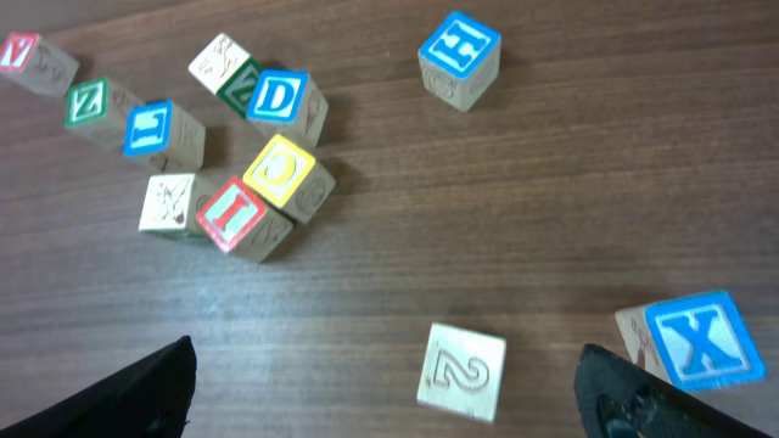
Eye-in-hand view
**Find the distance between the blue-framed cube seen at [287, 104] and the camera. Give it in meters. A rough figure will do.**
0.21 m.

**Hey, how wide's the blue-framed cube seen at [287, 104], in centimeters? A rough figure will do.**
Something like 4 cm.

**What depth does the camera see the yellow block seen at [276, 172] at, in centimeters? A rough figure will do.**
I'd say 20 cm.

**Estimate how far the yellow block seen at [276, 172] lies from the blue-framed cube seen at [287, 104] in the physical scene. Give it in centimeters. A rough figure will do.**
They're about 4 cm apart.

